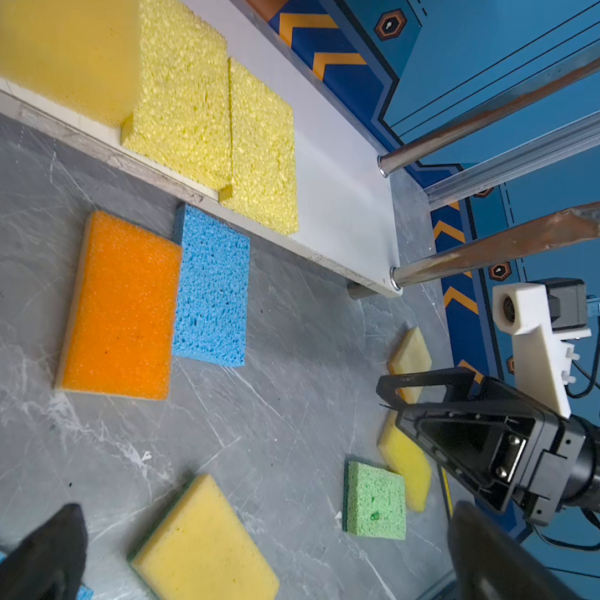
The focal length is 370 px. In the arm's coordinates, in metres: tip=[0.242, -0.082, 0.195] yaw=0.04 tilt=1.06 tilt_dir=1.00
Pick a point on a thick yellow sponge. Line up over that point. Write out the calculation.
Thick yellow sponge: at (200, 563)
Where the gripper would land: (34, 483)
Error right in the picture ≈ 0.108 m
Error up in the picture ≈ -0.054 m
Picture right, in the arm's axes = (cos(yaw), sin(yaw)) = (cos(0.04), sin(0.04)) = (0.999, 0.040)
Picture up, in the arm's axes = (-sin(yaw), cos(yaw)) = (-0.040, 0.999)
Move = error right × picture right + error up × picture up = 0.108 × (0.999, 0.040) + (-0.054) × (-0.040, 0.999) = (0.110, -0.050) m
Target = tip + move = (0.242, -0.082) + (0.110, -0.050) = (0.352, -0.132) m
Distance to move = √(0.110² + (-0.050)²) = 0.121 m
Lined up already (within 0.02 m)? 0.121 ≥ 0.02, so no
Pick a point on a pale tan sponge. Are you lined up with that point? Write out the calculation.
Pale tan sponge: at (59, 44)
Where the gripper would land: (34, 483)
Error right in the picture ≈ -0.049 m (measured parallel to the ground, though from here the point appears right of the landing spot)
Error up in the picture ≈ 0.194 m
Picture right, in the arm's axes = (cos(yaw), sin(yaw)) = (cos(0.04), sin(0.04)) = (0.999, 0.040)
Picture up, in the arm's axes = (-sin(yaw), cos(yaw)) = (-0.040, 0.999)
Move = error right × picture right + error up × picture up = -0.049 × (0.999, 0.040) + 0.194 × (-0.040, 0.999) = (-0.057, 0.192) m
Target = tip + move = (0.242, -0.082) + (-0.057, 0.192) = (0.185, 0.110) m
Distance to move = √((-0.057)² + 0.192²) = 0.200 m
Lined up (within 0.02 m)? 0.200 ≥ 0.02, so no
